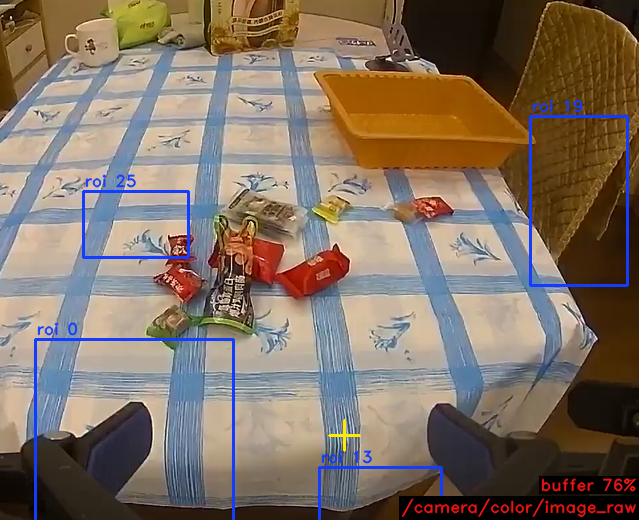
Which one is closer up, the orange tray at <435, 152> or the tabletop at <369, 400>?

tabletop

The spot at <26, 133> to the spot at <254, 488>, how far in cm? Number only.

65.1

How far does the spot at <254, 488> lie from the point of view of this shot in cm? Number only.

35.3

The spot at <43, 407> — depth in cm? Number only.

34.9

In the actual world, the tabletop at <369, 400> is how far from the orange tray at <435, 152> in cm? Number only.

37.6

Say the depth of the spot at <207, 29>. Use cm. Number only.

91.1

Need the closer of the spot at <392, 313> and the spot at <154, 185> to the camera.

spot at <392, 313>

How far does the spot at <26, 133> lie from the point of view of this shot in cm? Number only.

67.1

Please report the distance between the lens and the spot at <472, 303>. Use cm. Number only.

49.0

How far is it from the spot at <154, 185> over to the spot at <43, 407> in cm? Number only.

31.6

